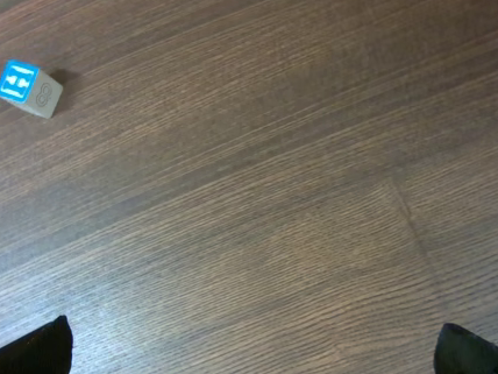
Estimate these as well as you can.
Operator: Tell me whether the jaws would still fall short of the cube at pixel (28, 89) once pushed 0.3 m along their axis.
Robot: no
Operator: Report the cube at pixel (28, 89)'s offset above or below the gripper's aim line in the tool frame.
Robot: Up: 0.031 m
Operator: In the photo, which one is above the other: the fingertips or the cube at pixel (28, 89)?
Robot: The cube at pixel (28, 89)
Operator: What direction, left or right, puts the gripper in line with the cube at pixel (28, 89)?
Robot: Left!
